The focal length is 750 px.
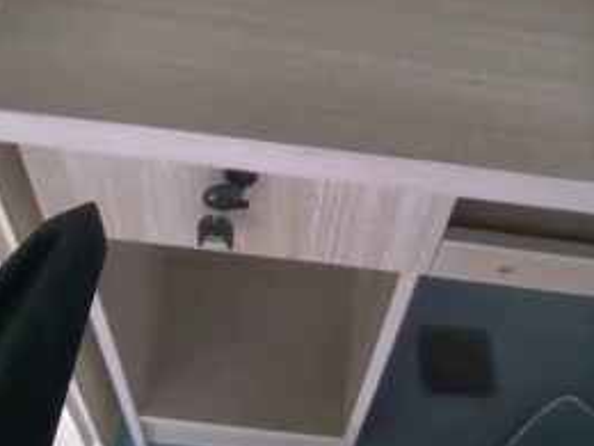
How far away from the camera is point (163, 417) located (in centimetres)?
94.8

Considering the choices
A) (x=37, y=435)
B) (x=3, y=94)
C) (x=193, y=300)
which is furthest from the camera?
(x=193, y=300)

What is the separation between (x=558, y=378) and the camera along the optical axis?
1153 mm

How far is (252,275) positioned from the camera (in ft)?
3.559

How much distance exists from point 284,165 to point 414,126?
86 mm

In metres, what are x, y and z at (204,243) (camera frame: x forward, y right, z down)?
(0.524, -0.063, 0.016)

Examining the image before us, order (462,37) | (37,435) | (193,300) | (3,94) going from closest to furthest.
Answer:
1. (37,435)
2. (3,94)
3. (462,37)
4. (193,300)

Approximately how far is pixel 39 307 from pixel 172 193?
15.99 inches

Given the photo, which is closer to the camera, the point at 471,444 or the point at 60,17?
the point at 60,17

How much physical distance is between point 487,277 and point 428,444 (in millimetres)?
583

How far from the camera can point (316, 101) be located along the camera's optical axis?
476mm

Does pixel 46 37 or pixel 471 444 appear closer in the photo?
pixel 46 37

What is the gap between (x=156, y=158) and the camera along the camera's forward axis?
46.9 cm

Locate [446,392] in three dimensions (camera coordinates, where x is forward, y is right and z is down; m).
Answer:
(1.131, 0.232, 0.262)

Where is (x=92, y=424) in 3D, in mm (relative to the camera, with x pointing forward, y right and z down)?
(920, -250, 250)

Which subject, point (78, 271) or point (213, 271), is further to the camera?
point (213, 271)

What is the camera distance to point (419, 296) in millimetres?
1237

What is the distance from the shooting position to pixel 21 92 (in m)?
0.462

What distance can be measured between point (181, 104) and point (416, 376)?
0.791m

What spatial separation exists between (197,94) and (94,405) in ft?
1.817

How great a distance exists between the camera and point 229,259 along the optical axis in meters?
1.093

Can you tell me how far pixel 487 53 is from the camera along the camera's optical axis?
1.700 feet

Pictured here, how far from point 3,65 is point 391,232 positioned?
277mm
